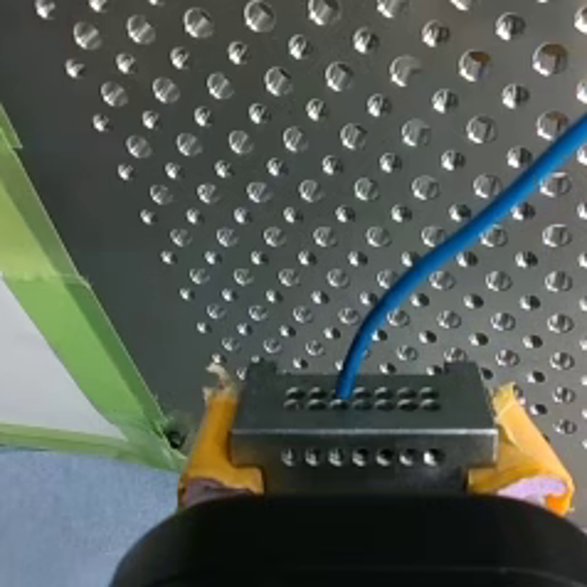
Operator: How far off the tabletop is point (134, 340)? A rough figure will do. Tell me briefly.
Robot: It's 0 cm up.
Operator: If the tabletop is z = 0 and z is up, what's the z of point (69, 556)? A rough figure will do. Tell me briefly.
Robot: Its height is 2 cm.
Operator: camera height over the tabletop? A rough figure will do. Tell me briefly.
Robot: It's 20 cm up.
